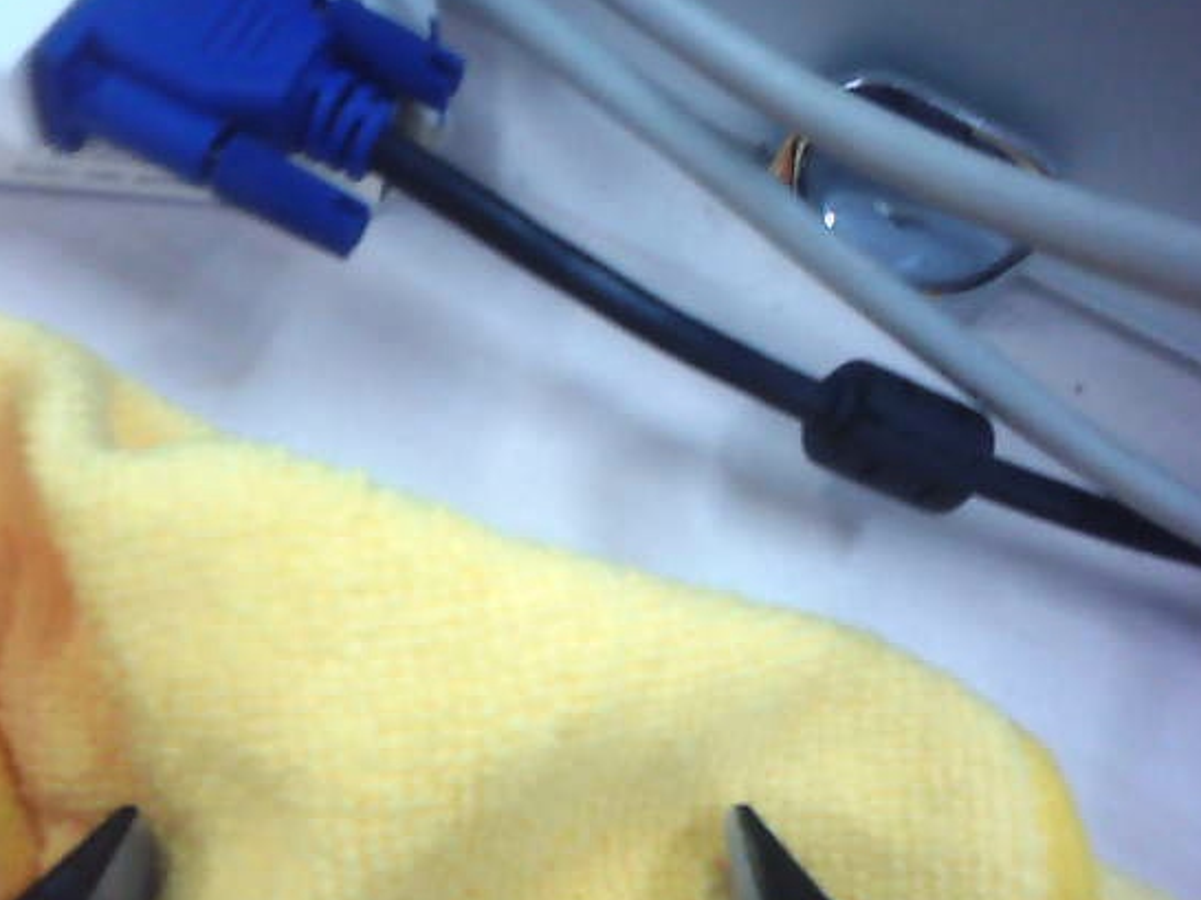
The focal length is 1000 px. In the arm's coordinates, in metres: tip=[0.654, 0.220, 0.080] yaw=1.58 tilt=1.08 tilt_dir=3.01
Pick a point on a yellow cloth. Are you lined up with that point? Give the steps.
Yellow cloth: pixel (399, 729)
Spot straight below the gripper: (438, 817)
Error right in the image ≈ -0.004 m
Error up in the image ≈ 0.007 m
Image right, in the arm's axes = (cos(yaw), sin(yaw)) = (cos(1.58), sin(1.58)) = (-0.009, 1.000)
Image up, in the arm's axes = (-sin(yaw), cos(yaw)) = (-1.000, -0.009)
Move = error right × image right + error up × image up = -0.004 × (-0.009, 1.000) + 0.007 × (-1.000, -0.009) = (-0.007, -0.004) m
Target = tip + move = (0.654, 0.220) + (-0.007, -0.004) = (0.647, 0.216) m
Distance to move = √((-0.007)² + (-0.004)²) = 0.008 m
Lined up (within 0.02 m)? 0.008 < 0.02, so yes
